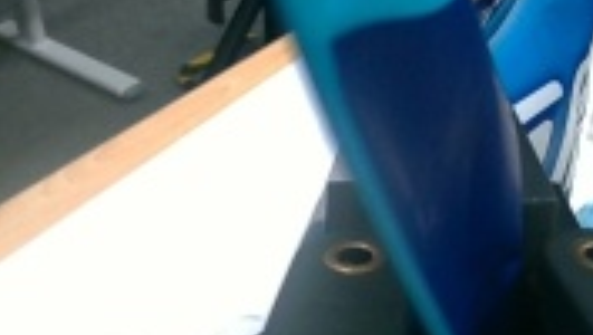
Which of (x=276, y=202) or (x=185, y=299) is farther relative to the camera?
(x=276, y=202)

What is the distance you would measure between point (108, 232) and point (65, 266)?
0.116 feet

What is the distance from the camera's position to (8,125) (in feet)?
5.602

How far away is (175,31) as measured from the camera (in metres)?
2.063

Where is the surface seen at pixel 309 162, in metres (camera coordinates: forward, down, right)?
(0.536, -0.004, 0.011)

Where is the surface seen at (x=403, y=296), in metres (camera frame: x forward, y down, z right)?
(0.071, 0.013, 0.011)

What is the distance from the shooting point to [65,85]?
1844mm

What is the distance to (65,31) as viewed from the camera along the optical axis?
2047mm

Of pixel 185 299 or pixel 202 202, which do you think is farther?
pixel 202 202

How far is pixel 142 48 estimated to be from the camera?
6.491 ft

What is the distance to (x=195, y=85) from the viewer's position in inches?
72.10

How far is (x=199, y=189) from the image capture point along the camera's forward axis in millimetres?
512

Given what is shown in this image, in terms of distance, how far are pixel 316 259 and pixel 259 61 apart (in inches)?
23.76

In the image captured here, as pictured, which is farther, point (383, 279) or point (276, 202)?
point (276, 202)

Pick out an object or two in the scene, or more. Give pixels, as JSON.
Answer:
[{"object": "pouch film", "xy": [413, 98]}]

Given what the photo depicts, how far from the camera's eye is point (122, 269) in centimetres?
45.0

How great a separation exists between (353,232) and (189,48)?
194.9 cm

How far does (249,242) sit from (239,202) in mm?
41
